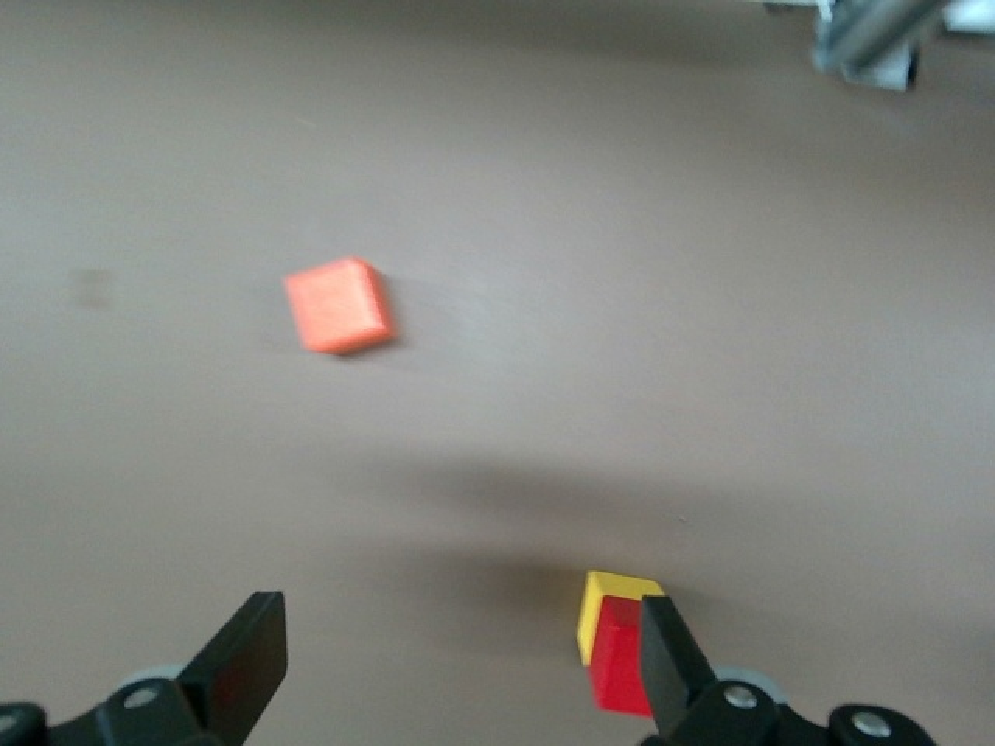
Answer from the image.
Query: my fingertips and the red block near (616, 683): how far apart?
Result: 9.1 inches
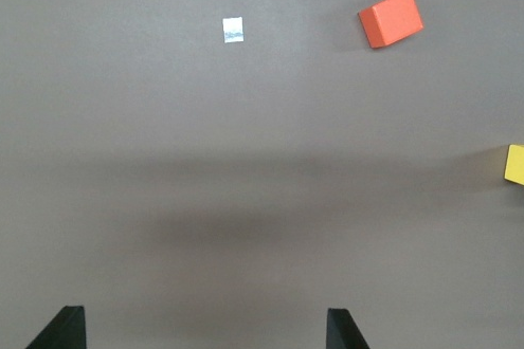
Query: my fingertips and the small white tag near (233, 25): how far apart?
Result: 16.6 inches
